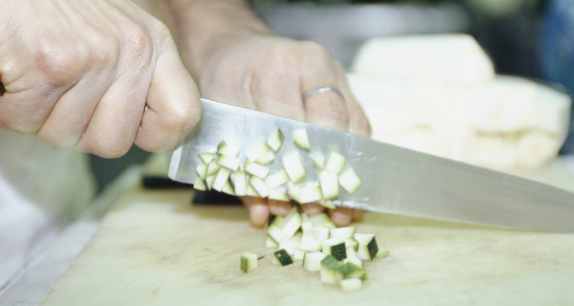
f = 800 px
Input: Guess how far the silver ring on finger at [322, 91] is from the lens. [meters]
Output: 0.427 meters.
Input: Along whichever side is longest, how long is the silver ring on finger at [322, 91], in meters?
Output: 0.021 meters.
